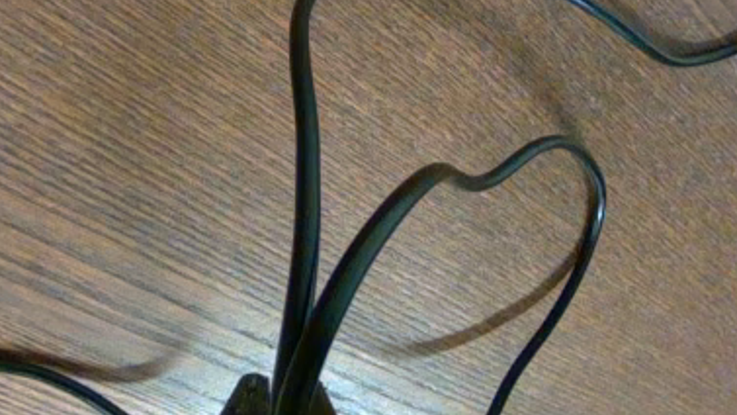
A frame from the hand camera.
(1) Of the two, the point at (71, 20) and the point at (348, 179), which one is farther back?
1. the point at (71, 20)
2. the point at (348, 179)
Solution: 2. the point at (348, 179)
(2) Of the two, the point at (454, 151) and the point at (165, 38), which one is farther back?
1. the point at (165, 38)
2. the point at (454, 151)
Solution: 2. the point at (454, 151)
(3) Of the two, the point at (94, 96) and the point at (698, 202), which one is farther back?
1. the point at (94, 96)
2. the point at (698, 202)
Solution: 2. the point at (698, 202)
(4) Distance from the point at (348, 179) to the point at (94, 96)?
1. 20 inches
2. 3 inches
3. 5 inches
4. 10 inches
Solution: 2. 3 inches
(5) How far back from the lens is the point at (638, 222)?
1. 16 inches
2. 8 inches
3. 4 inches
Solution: 2. 8 inches
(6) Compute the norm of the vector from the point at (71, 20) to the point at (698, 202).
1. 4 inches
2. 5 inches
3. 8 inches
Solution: 3. 8 inches
